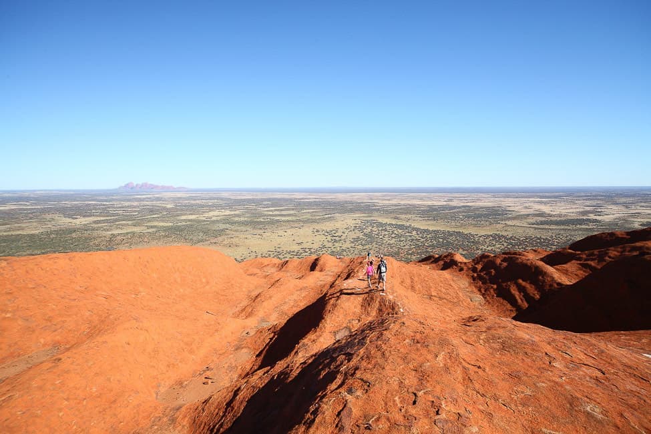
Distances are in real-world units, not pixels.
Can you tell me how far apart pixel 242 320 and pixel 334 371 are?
14.3 metres

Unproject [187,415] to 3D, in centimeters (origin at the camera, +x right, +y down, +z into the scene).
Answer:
(-574, 826, 1120)

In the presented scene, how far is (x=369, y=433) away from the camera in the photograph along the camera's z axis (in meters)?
6.02

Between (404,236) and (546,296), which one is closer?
(546,296)

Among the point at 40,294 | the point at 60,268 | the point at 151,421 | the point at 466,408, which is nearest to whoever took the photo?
the point at 466,408

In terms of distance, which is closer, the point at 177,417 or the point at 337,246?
the point at 177,417

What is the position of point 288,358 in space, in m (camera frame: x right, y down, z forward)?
(-1.76, 6.81, 12.94)

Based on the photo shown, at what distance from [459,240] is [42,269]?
6653 cm

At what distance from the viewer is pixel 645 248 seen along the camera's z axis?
22719 millimetres

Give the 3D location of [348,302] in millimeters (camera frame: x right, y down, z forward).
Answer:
(1525, 5555, 17578)

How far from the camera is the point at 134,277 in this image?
23.8 m

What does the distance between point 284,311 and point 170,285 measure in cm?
1145

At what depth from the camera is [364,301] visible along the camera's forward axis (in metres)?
17.8

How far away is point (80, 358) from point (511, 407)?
17.3 metres

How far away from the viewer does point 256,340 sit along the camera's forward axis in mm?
18484

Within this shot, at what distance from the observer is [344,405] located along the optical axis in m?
6.87

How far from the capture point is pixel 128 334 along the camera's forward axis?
1505 cm

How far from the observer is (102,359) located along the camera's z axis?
1310cm

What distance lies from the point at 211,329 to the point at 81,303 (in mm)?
8241

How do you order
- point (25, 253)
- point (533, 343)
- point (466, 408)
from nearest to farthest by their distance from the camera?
point (466, 408)
point (533, 343)
point (25, 253)

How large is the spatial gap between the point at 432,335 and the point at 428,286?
15.8 meters

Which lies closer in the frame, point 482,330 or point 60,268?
point 482,330

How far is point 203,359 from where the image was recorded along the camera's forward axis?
1645cm
